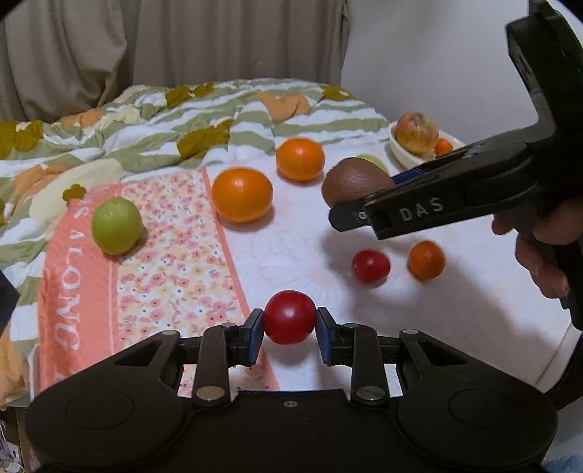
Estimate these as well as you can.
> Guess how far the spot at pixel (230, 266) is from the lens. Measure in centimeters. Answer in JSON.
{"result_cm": 23.0}
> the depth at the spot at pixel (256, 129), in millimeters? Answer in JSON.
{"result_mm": 675}
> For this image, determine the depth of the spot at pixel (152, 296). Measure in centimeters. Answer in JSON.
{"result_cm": 20.2}
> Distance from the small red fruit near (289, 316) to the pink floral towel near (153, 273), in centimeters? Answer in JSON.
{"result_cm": 14.2}
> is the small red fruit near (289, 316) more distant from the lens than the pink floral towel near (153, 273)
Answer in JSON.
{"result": false}
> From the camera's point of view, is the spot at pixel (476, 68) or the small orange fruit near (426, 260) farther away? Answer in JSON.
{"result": "spot at pixel (476, 68)"}
